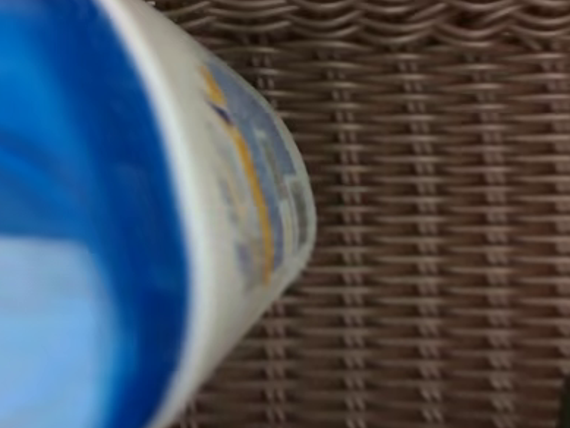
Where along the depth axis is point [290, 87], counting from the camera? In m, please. It's roughly 0.241 m from the lens.
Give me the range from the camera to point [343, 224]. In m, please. 0.241 m or so.
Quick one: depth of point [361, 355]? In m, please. 0.242 m or so.
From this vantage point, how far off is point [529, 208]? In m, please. Point [529, 208] sits about 0.249 m away.
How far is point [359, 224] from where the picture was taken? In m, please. It's about 0.242 m away.
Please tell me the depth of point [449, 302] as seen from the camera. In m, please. That's 0.246 m.
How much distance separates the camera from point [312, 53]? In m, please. About 0.243 m.
